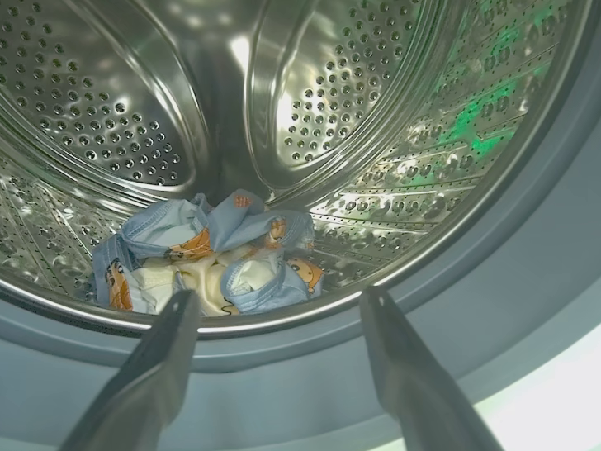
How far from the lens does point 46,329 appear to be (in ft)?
0.608

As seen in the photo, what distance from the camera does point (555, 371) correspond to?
0.196m

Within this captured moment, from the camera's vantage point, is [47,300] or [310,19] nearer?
[47,300]

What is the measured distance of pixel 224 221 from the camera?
0.353 metres

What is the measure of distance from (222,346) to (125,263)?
0.153 m

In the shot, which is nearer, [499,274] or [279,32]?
[499,274]

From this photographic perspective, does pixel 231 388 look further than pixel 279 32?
No

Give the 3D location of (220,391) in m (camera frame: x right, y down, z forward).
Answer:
(-0.039, 0.080, 0.193)

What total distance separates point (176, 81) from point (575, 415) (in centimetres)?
40.6

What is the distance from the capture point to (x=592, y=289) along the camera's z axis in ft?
0.505

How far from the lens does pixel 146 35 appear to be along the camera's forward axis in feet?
1.214

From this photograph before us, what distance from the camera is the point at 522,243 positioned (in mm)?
180

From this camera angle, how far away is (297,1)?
385 millimetres

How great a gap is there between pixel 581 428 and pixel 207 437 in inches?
7.69

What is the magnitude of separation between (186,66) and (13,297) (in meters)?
0.281

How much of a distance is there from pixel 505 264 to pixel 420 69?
28.2 cm

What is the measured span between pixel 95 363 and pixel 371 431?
5.17 inches

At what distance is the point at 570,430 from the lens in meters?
0.217

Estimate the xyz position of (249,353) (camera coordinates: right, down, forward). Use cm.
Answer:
(-2.7, 6.7, 21.2)

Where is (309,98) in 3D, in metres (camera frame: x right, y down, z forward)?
(0.009, -0.134, 0.432)

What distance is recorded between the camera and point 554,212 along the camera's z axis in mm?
170
